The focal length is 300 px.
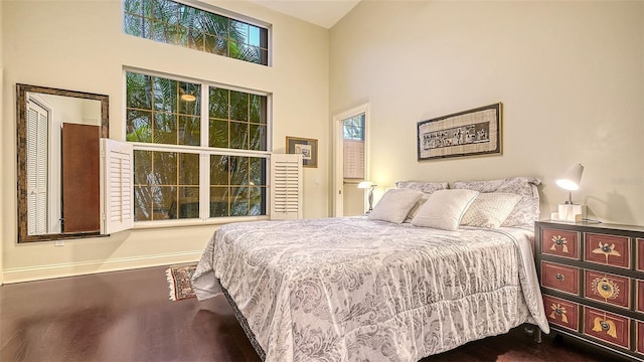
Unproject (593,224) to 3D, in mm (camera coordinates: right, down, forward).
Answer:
(1723, 278, 1907)

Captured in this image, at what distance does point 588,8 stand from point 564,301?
2.10m

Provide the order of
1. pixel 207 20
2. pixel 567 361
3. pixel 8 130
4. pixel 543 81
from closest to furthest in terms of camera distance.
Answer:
pixel 567 361, pixel 543 81, pixel 8 130, pixel 207 20

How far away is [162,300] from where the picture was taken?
109 inches

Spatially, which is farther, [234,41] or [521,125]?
[234,41]

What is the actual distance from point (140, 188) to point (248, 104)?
200 cm

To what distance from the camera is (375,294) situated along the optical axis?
57.0 inches

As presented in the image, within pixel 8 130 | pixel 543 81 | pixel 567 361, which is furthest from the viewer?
pixel 8 130

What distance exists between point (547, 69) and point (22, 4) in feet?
17.3

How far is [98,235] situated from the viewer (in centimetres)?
365

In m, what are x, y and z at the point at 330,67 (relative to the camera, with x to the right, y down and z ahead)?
(0.15, -2.03, 5.39)

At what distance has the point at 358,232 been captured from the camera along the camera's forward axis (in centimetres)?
225

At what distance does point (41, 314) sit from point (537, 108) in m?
4.42

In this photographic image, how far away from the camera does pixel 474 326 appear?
1.78 metres

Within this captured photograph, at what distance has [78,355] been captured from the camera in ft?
6.11

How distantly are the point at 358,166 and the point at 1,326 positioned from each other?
16.2 feet

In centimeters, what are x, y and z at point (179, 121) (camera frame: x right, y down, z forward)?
(-203, -85, 428)

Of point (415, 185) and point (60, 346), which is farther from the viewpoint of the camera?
point (415, 185)

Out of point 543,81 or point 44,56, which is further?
point 44,56

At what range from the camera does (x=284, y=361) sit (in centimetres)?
119

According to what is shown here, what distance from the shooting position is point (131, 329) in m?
2.20

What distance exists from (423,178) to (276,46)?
127 inches

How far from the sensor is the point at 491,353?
1.91 meters
